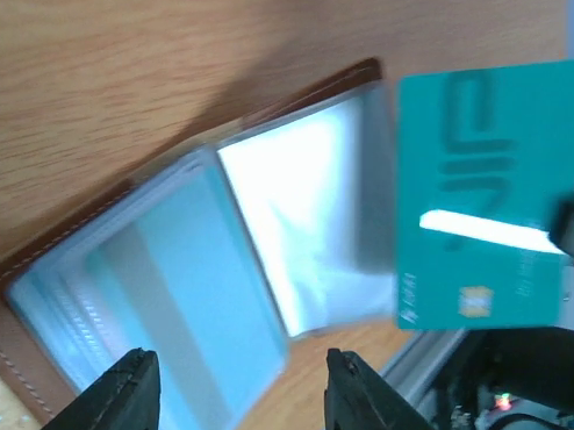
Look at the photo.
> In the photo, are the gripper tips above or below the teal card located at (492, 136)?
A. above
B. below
B.
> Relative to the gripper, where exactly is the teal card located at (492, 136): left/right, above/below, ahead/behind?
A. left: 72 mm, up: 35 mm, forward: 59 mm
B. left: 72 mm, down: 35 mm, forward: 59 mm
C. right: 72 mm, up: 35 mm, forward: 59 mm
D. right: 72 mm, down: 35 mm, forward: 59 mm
C.
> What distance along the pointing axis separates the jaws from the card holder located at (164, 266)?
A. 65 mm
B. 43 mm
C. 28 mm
B.
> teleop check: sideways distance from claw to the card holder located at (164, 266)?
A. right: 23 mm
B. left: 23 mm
B.
